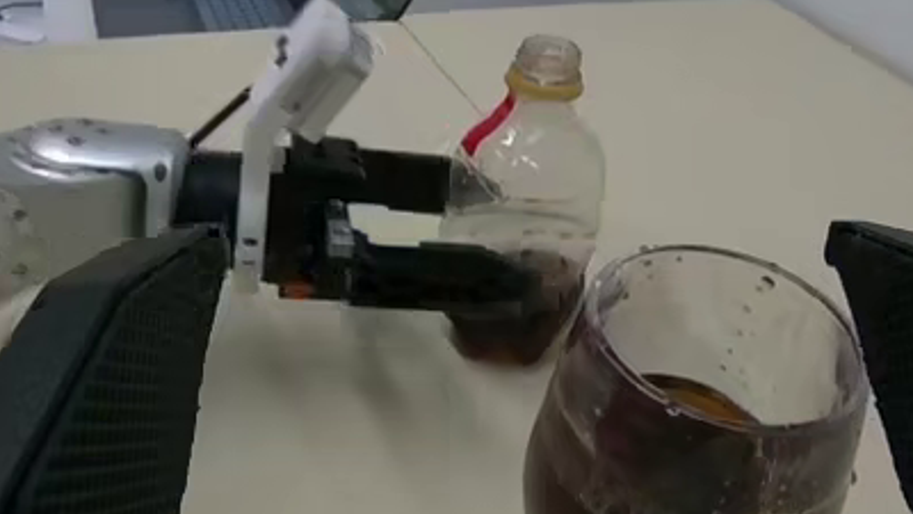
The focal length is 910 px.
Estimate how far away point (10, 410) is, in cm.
6.4
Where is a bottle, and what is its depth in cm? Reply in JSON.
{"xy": [528, 177], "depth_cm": 36.3}
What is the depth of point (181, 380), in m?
0.09
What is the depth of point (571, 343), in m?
0.21
